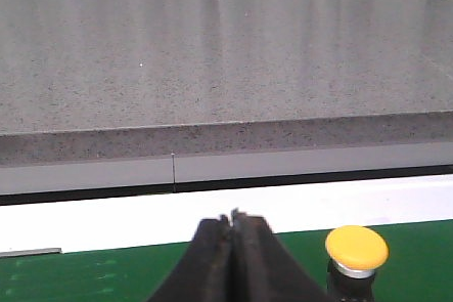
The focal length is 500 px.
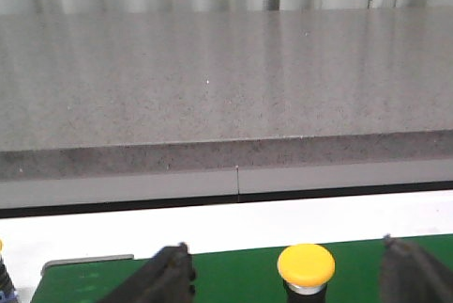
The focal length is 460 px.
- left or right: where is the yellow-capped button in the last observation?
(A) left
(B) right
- (B) right
